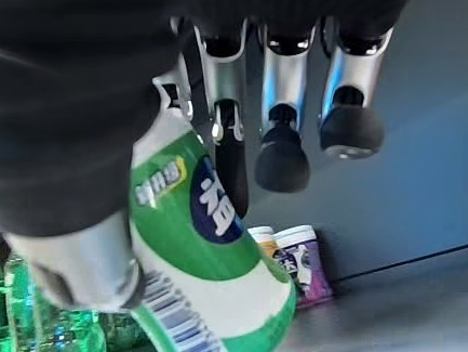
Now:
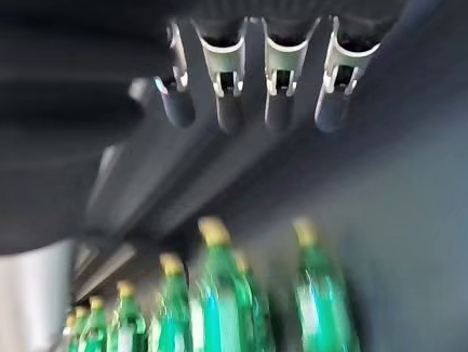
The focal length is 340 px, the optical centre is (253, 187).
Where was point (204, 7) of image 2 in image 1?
on the gripper
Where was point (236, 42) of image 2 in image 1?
on the gripper
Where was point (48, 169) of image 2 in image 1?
on the gripper
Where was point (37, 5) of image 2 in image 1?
on the gripper
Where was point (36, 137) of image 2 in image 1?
on the gripper
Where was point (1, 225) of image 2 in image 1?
on the gripper
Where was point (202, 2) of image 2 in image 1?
on the gripper
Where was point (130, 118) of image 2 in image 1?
on the gripper
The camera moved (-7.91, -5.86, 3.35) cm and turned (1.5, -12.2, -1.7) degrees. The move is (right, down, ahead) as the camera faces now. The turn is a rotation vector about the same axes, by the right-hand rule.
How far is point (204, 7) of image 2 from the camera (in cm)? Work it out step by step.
In image 1: it moves with the camera, so can't triangulate
Estimated depth: about 7.0 cm
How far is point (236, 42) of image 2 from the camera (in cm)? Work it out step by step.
In image 1: it moves with the camera, so can't triangulate
Estimated depth: about 14.1 cm
